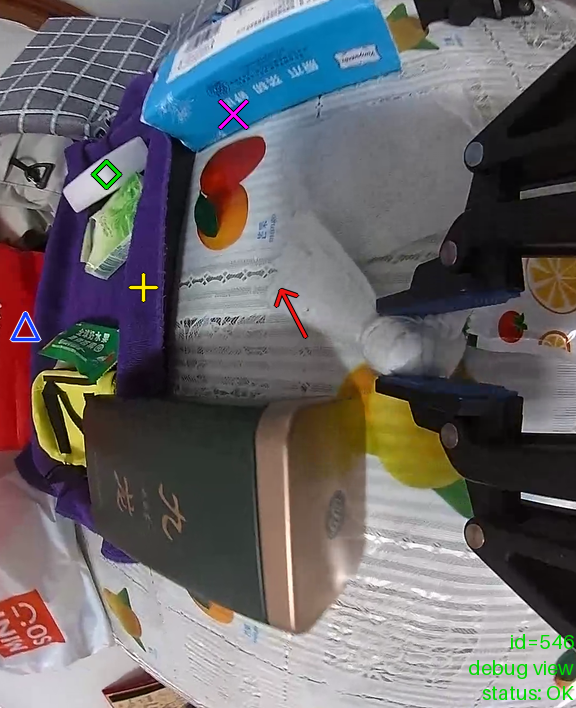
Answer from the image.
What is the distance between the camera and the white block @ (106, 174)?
202 millimetres.
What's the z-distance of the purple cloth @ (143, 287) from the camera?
172 millimetres.
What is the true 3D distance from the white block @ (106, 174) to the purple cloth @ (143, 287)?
122 millimetres.
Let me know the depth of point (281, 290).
150 millimetres.
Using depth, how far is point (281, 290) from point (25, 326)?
311 millimetres.
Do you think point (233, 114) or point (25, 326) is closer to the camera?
Point (233, 114).
